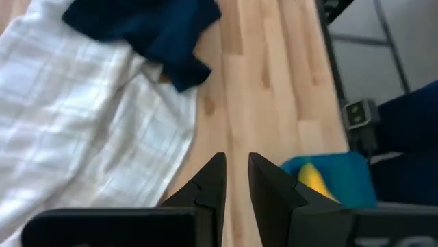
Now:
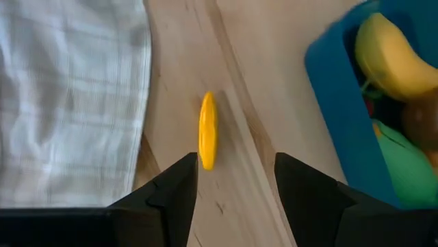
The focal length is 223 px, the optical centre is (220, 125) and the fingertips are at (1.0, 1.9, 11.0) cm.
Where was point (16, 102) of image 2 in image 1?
[104, 143]
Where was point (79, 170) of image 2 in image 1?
[120, 197]
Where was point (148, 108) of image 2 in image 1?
[175, 174]
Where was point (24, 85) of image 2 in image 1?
[115, 136]
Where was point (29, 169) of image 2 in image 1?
[89, 185]
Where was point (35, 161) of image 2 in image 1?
[96, 182]
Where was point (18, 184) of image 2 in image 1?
[76, 193]
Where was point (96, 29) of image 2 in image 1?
[168, 122]
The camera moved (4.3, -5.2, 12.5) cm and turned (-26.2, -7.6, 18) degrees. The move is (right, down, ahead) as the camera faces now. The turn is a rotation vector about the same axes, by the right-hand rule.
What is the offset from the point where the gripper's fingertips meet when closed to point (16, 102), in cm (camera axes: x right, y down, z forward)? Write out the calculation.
Match in image 1: (104, 143)
Lens distortion: small
Corrected for the turn = (104, 143) rotated by (26.2, 7.6, -18) degrees = (131, 72)
Shift in x = 131 − 16 = 115 px
Pixels from centre = 131 − 220 = -89 px
Depth = (focal length × move right − pixels from centre × move ahead) / shift = (223 × 4.3 − (-89) × 12.5) / 115 = (958.9 − (-1112.5)) / 115 = 2071.4 / 115 = 18.0 cm
Right of the camera ≈ -16.8 cm
Down from the camera ≈ -1.9 cm
Offset = (right, down, depth) − fingertips = (-16.8, -1.9, 18.0) − (1.0, 1.9, 11.0) = (-17.8, -3.8, 7.0) cm
If I closed now, would that point be between the fingertips? no
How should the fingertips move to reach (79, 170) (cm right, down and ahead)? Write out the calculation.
Match in image 1: (120, 197)
Lens distortion: small
Corrected for the turn = (120, 197) rotated by (26.2, 7.6, -18) degrees = (167, 113)
Shift in x = 167 − 79 = 88 px
Pixels from centre = 167 − 220 = -53 px
Depth = (focal length × move right − pixels from centre × move ahead) / shift = (223 × 4.3 − (-53) × 12.5) / 88 = (958.9 − (-662.5)) / 88 = 1621.4 / 88 = 18.4 cm
Right of the camera ≈ -11.8 cm
Down from the camera ≈ 3.8 cm
Offset = (right, down, depth) − fingertips = (-11.8, 3.8, 18.4) − (1.0, 1.9, 11.0) = (-12.8, 1.9, 7.4) cm
If I closed now, would that point be between the fingertips? no
